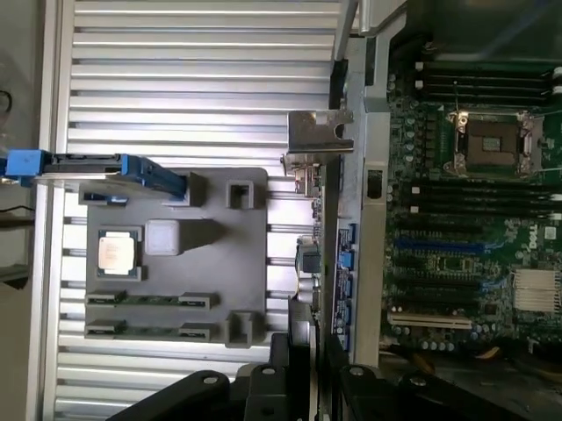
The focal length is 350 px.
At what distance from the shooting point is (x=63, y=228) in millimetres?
420

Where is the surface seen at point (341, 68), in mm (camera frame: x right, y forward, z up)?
(65, 366, 155)

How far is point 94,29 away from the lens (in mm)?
428

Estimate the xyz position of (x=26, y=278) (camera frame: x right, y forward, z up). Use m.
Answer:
(-0.976, 1.316, -0.246)

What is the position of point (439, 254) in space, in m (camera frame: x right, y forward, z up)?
(0.174, 0.376, -0.044)

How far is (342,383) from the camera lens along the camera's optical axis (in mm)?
93

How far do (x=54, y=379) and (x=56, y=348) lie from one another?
38mm

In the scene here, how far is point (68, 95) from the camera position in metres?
0.42

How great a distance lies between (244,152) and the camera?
0.41 metres

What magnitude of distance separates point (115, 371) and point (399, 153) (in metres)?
0.42

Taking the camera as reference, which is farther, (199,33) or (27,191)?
(27,191)

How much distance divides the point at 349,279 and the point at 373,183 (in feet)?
0.25

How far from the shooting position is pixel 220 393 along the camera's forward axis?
87 mm

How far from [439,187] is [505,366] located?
18.8 centimetres

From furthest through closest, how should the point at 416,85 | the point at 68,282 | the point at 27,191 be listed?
the point at 27,191, the point at 68,282, the point at 416,85

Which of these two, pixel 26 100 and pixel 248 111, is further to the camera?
pixel 26 100

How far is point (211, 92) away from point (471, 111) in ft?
0.97

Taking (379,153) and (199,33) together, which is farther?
(199,33)

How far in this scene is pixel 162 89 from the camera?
417 mm

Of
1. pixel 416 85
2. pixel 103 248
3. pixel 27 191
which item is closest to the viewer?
pixel 416 85

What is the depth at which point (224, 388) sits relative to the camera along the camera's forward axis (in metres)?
0.09

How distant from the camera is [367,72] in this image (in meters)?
0.25

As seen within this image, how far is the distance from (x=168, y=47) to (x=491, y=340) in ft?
1.64
